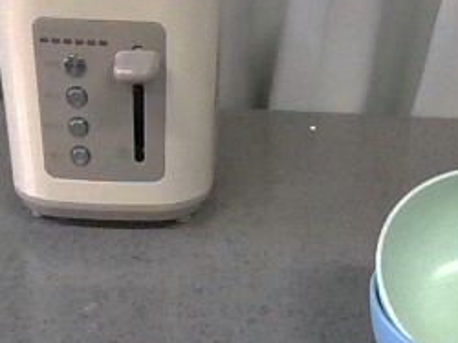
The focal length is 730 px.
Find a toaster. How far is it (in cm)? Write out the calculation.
Location: (103, 8)
Edges: (0, 71), (217, 71)
Span in pixels = 217 - 0 = 217 px
True span ≈ 14.3 cm
Depth = focal length × true span / span in pixels = 730 × 14.3 / 217 = 48.1 cm
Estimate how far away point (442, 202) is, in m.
0.410
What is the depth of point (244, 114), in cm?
77.8
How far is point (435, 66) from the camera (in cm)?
75.1
